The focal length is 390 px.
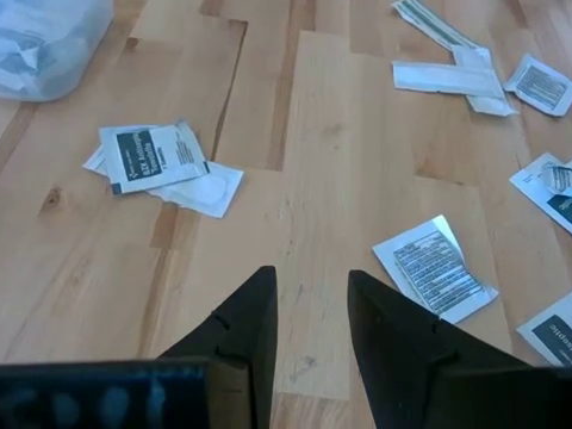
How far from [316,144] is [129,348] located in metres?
0.165

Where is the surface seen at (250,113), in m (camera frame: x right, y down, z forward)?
(-0.025, -0.070, 0.268)

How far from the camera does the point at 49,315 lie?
7.16 inches

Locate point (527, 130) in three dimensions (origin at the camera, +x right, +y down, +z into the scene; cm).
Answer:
(18.2, -6.3, 29.2)

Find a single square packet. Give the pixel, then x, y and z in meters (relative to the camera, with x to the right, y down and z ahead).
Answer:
[434, 265], at (0.084, 0.029, 0.219)

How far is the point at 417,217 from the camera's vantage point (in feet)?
0.779

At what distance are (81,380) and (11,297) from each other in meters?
0.190

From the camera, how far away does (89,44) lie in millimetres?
277

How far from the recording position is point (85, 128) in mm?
244

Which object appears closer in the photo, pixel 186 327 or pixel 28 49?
pixel 186 327

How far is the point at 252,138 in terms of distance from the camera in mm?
256

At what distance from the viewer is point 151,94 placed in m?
0.267

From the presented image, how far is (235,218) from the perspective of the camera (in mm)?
222

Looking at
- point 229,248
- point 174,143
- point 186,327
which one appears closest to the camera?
point 186,327

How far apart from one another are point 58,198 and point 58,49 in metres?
0.115

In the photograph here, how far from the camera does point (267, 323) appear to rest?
7.6 centimetres

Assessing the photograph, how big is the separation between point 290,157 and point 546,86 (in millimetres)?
237

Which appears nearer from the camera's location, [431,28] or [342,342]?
[342,342]
